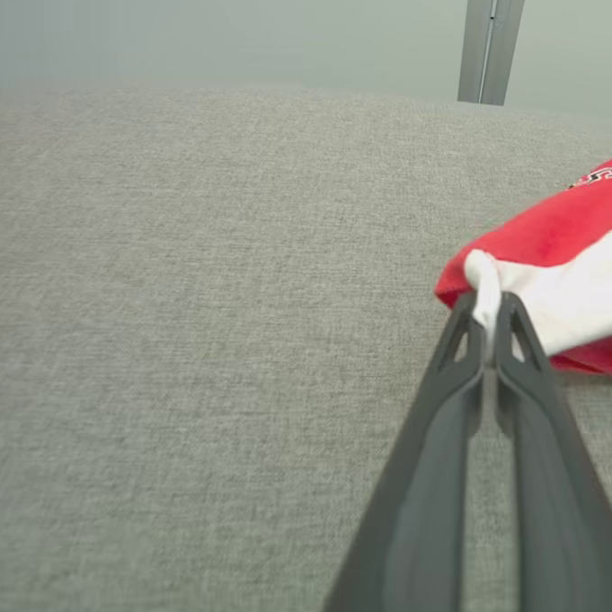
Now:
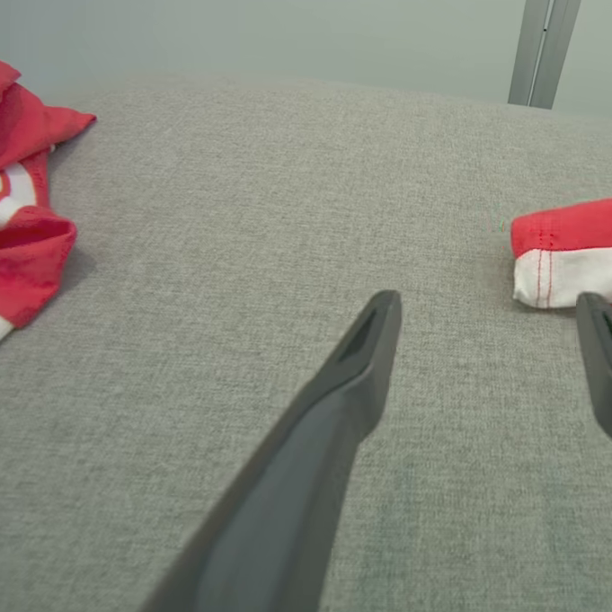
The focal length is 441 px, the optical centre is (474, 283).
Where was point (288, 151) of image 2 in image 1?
[184, 171]
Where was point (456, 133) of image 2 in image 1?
[386, 138]
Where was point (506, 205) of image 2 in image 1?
[439, 222]
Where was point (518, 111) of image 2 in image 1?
[459, 110]
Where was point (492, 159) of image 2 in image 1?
[425, 167]
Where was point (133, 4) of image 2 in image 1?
[39, 5]
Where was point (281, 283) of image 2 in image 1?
[158, 342]
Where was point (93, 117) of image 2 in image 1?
out of view
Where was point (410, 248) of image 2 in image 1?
[321, 284]
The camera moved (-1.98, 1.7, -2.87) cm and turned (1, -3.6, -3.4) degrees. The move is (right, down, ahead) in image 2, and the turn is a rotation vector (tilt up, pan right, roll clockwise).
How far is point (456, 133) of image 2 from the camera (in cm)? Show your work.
In image 1: (386, 138)
Lens distortion: small
Corrected for the turn = (386, 138) rotated by (-1, 3.6, 3.4) degrees = (423, 144)
Parallax in x = 423 − 456 = -33 px
Pixels from centre = 423 − 474 = -51 px
Depth = (focal length × move right − pixels from centre × move ahead) ÷ parallax = (441 × (-1.98) − (-51) × (-2.87)) ÷ (-33) = (-873.18 − 146.37) ÷ (-33) = -1019.55 ÷ (-33) = 30.9 cm
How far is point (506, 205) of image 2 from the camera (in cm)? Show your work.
In image 1: (439, 222)
Lens distortion: small
Corrected for the turn = (439, 222) rotated by (-1, 3.6, 3.4) degrees = (470, 229)
Parallax in x = 470 − 506 = -36 px
Pixels from centre = 470 − 474 = -4 px
Depth = (focal length × move right − pixels from centre × move ahead) ÷ parallax = (441 × (-1.98) − (-4) × (-2.87)) ÷ (-36) = (-873.18 − 11.48) ÷ (-36) = -884.66 ÷ (-36) = 24.6 cm
